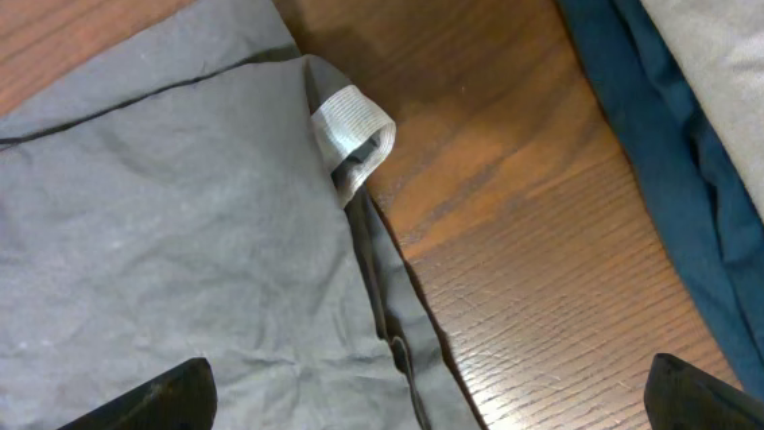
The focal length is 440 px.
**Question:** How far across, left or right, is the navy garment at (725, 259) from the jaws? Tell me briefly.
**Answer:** Probably 5.2 inches to the right.

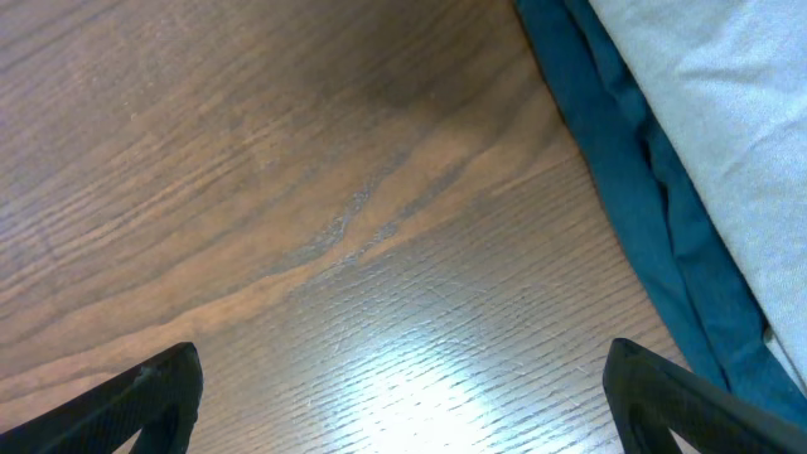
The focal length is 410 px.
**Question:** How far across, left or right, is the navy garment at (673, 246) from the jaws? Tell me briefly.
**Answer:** Probably 5.1 inches to the right.

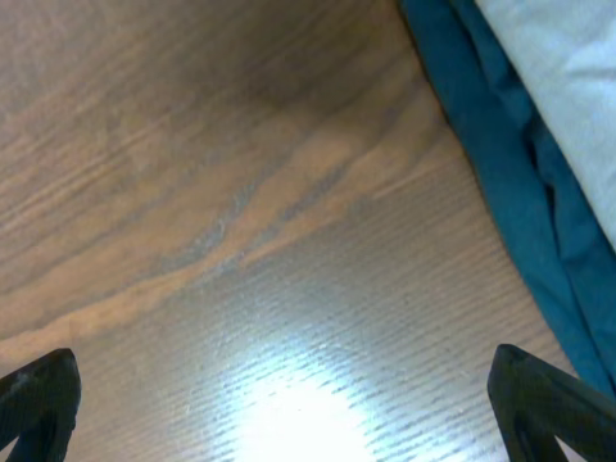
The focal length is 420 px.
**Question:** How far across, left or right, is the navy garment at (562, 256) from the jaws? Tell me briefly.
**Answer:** Probably 5.2 inches to the right.

